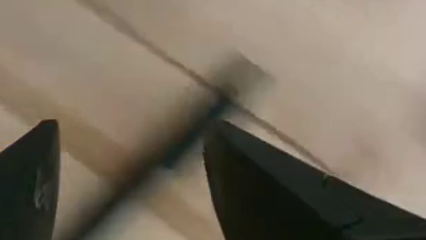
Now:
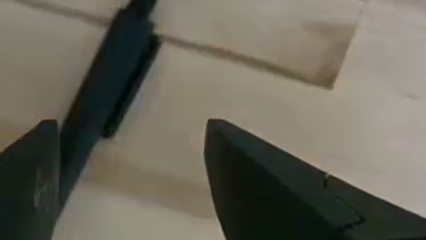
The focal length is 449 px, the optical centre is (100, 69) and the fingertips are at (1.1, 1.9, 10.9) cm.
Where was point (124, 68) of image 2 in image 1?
[199, 114]
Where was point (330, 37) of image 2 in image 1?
[369, 155]
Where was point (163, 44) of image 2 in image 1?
[238, 111]
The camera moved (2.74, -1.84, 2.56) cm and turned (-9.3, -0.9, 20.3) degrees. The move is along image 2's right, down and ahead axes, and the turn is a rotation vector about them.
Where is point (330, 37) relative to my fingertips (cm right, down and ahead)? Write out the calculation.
Same point in image 1: (369, 155)
Lens distortion: small
With the camera's turn undone = (369, 155) rotated by (9.3, 0.9, -20.3) degrees = (379, -17)
Parallax in y = -17 - 37 = -54 px
Pixels from centre = -17 - 69 = -86 px
Depth = (focal length * move down - pixels from centre * move ahead) / parallax = (449 * (-1.84) - (-86) * 2.56) / (-54) = (-826.16 - (-220.16)) / (-54) = -606 / (-54) = 11.2 cm
Right of the camera = (x - centre x) * depth / focal length = (330 - 100) * 11.2 / 449 = 5.7 cm
Down from the camera = (y - centre y) * depth / focal length = (37 - 69) * 11.2 / 449 = -0.8 cm
Offset = (right, down, depth) - fingertips = (5.7, -0.8, 11.2) - (1.1, 1.9, 10.9) = (4.6, -2.7, 0.3) cm
Between the fingers? no
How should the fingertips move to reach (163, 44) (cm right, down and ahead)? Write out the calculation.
Same point in image 1: (238, 111)
Lens distortion: small
With the camera's turn undone = (238, 111) rotated by (9.3, 0.9, -20.3) degrees = (240, -13)
Parallax in x = 240 - 163 = 77 px
Pixels from centre = 240 - 100 = 140 px
Depth = (focal length * move right - pixels from centre * move ahead) / parallax = (449 * 2.74 - 140 * 2.56) / 77 = (1230.26 - 358.4) / 77 = 871.86 / 77 = 11.3 cm
Right of the camera = (x - centre x) * depth / focal length = (163 - 100) * 11.3 / 449 = 1.6 cm
Down from the camera = (y - centre y) * depth / focal length = (44 - 69) * 11.3 / 449 = -0.6 cm
Offset = (right, down, depth) - fingertips = (1.6, -0.6, 11.3) - (1.1, 1.9, 10.9) = (0.5, -2.5, 0.4) cm
Between the fingers? no
